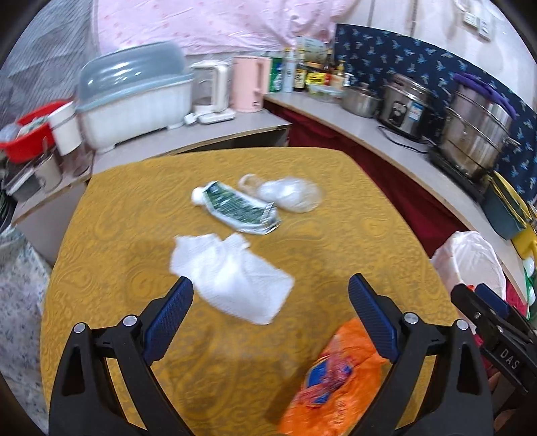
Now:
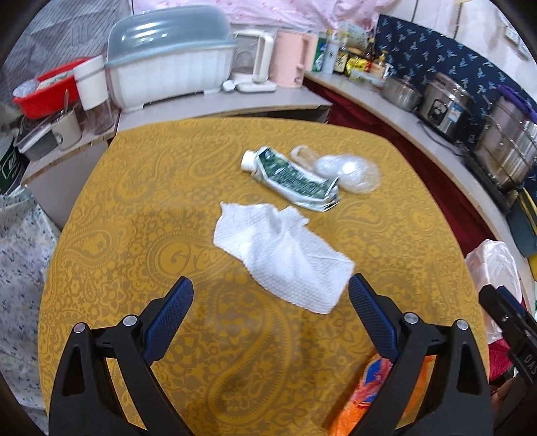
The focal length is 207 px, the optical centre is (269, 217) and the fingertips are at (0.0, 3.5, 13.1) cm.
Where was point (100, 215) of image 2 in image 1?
[83, 253]
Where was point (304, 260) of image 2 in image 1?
[245, 280]
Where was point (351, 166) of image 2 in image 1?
[290, 189]
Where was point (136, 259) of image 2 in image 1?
[113, 288]
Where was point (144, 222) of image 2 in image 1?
[118, 256]
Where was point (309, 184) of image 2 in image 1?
[252, 211]
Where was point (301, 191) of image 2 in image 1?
[242, 218]
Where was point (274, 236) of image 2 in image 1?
[219, 261]
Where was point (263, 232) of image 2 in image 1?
[210, 258]
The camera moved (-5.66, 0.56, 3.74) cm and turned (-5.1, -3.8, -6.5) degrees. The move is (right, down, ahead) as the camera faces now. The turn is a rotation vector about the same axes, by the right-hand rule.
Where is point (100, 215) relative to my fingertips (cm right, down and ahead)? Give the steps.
Same point in image 1: (83, 253)
Lens distortion: too large to triangulate
Depth by eye ≈ 21.7 cm
Right of the camera ≈ -23.6 cm
Down from the camera ≈ -0.3 cm
Offset = (right, down, depth) - fingertips = (-23.6, -0.3, 21.7) - (0.0, 3.5, 13.1) = (-23.6, -3.8, 8.6) cm
Would the fingertips close on that exact spot? no
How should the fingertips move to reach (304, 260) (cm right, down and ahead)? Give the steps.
Same point in image 1: (245, 280)
Lens distortion: small
With the camera's turn undone = (245, 280) rotated by (5.1, 3.8, 6.5) degrees = (253, 258)
Shift in x = 253 - 304 = -51 px
Pixels from centre = 253 - 269 = -16 px
Depth = (focal length · move right - pixels from centre · move ahead) / shift = (207 · (-5.66) - (-16) · 3.74) / (-51) = (-1171.62 - (-59.84)) / (-51) = -1111.78 / (-51) = 21.8 cm
Right of the camera = (x - centre x) · depth / focal length = (304 - 269) · 21.8 / 207 = 3.7 cm
Down from the camera = (y - centre y) · depth / focal length = (260 - 217) · 21.8 / 207 = 4.5 cm
Offset = (right, down, depth) - fingertips = (3.7, 4.5, 21.8) - (0.0, 3.5, 13.1) = (3.7, 1.0, 8.7) cm
Would the fingertips close on that exact spot? no
